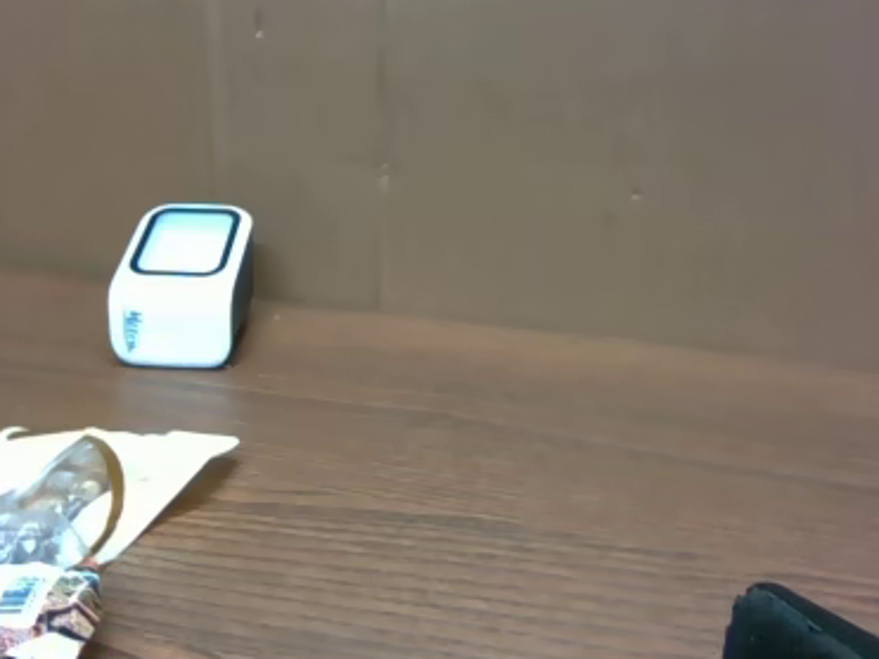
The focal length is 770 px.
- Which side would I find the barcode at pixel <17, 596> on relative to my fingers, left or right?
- left
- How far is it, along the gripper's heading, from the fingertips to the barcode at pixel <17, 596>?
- approx. 159 mm
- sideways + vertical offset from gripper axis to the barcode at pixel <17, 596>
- 138 mm to the left / 148 mm down
